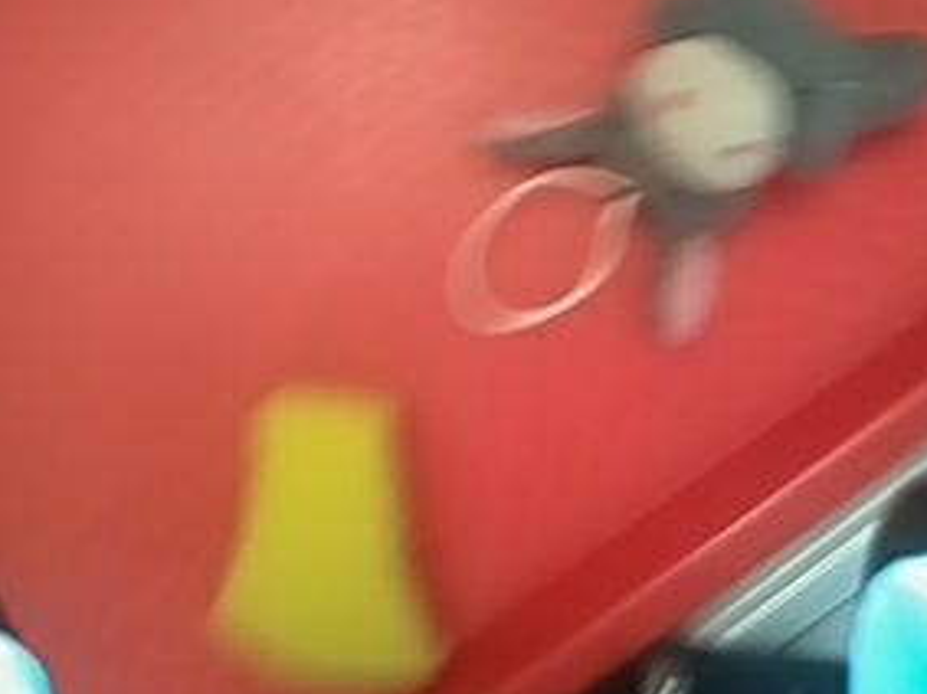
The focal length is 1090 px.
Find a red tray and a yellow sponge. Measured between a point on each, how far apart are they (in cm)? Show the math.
Red tray: pixel (122, 165), depth ≈ 24.6 cm
Yellow sponge: pixel (319, 607), depth ≈ 21.2 cm
Offset across the image ≈ 10.1 cm
Depth offset = 24.6 - 21.2 = 3.4 cm
Straight-line distance = sqrt(offset across the image^2 + depth offset^2) = sqrt(10.1^2 + 3.4^2) = 10.7 cm
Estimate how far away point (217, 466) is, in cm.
24.1
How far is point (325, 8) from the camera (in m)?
0.249
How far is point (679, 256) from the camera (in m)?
0.236
